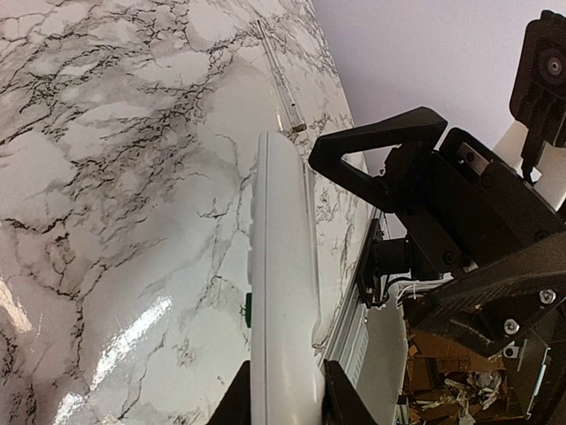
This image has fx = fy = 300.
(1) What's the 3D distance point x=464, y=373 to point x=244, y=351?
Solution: Approx. 327 cm
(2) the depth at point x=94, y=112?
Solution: Approx. 12 cm
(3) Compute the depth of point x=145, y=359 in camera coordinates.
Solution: Approx. 12 cm
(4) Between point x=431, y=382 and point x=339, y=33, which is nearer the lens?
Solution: Point x=339, y=33
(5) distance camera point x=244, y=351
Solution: Approx. 19 cm
